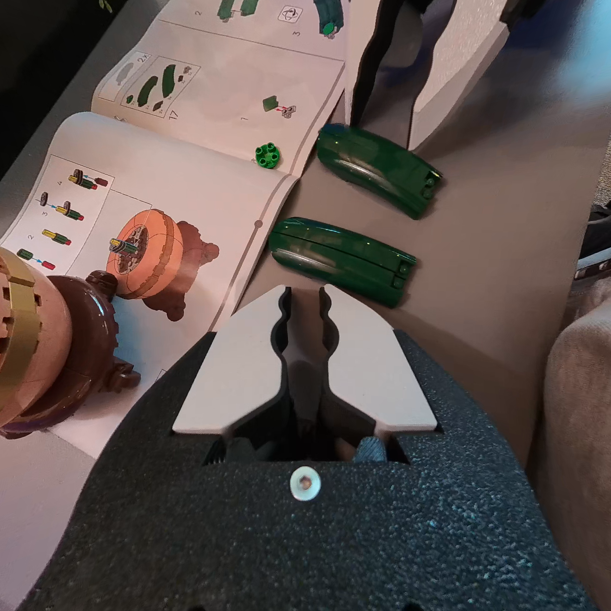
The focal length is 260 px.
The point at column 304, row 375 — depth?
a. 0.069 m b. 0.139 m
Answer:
b
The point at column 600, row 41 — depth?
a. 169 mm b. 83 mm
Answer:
a
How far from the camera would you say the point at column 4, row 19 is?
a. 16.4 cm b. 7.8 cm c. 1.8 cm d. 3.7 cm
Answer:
a
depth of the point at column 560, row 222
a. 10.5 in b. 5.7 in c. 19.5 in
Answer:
b
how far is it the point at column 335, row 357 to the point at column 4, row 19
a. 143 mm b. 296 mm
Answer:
b
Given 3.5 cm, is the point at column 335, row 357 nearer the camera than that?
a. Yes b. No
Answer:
b
